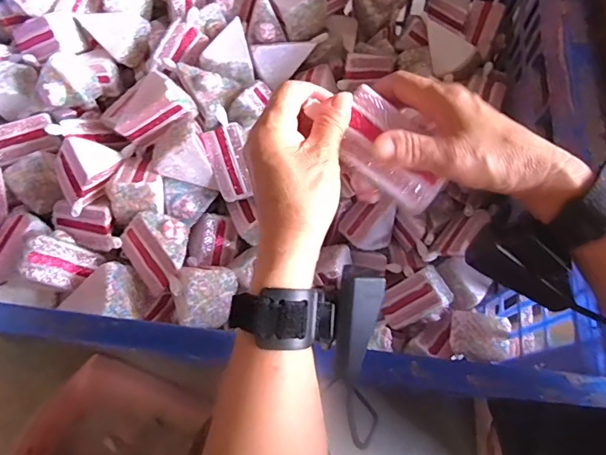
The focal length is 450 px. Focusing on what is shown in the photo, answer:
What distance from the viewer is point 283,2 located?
0.63m

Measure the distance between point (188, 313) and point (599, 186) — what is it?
39.3cm

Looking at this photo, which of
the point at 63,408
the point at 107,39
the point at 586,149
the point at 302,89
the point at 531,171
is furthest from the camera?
the point at 63,408

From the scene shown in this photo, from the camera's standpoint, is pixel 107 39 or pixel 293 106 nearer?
pixel 293 106

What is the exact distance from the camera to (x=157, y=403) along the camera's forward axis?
29.94 inches

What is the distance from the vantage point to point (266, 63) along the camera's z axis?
59.6cm

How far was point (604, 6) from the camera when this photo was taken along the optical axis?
48.3 centimetres

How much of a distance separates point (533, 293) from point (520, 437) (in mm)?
388

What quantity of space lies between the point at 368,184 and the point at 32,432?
2.256ft

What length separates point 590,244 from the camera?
0.906 ft

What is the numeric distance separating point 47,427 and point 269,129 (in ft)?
2.25

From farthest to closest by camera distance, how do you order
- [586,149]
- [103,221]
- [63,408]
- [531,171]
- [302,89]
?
[63,408]
[103,221]
[586,149]
[302,89]
[531,171]

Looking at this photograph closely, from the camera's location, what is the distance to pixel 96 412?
2.455 ft

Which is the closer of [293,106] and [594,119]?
[293,106]

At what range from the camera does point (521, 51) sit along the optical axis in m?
0.60

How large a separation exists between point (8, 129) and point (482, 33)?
680mm

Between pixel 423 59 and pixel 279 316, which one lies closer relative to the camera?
pixel 279 316

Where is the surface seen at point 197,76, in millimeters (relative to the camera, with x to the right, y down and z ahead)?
(-136, -195, 574)

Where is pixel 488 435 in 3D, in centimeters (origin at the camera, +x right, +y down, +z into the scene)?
(28.8, 32.1, 70.1)

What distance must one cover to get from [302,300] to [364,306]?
0.04 meters

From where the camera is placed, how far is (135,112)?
550mm

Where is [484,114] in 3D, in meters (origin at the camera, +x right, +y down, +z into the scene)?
(0.114, -0.071, 0.275)

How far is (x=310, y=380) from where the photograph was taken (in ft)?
0.99
